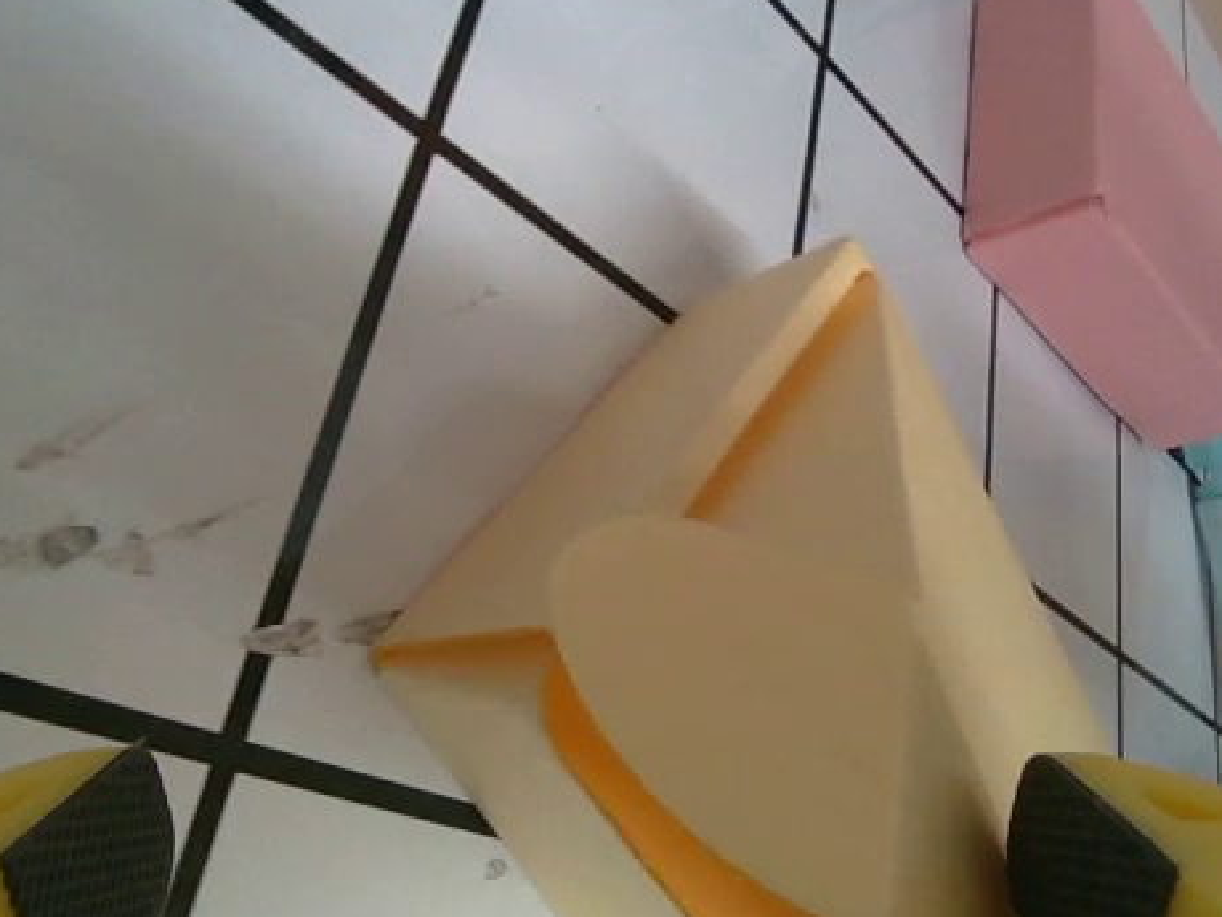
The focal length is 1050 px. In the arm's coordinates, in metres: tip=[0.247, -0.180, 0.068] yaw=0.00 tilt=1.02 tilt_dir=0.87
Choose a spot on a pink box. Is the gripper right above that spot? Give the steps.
Pink box: at (1106, 205)
Going straight down, the gripper lands at: (247, 764)
Error right in the picture ≈ 0.219 m
Error up in the picture ≈ 0.138 m
Picture right, in the arm's axes = (cos(yaw), sin(yaw)) = (cos(0.00), sin(0.00)) = (1.000, 0.000)
Picture up, in the arm's axes = (-sin(yaw), cos(yaw)) = (0.000, 1.000)
Move = error right * picture right + error up * picture up = 0.219 * (1.000, 0.000) + 0.138 * (0.000, 1.000) = (0.219, 0.138) m
New position = tip + move = (0.247, -0.180) + (0.219, 0.138) = (0.466, -0.042) m
Distance to move = sqrt(0.219^2 + 0.138^2) = 0.259 m
Lined up (within 0.02 m)? 0.259 >= 0.02, so no
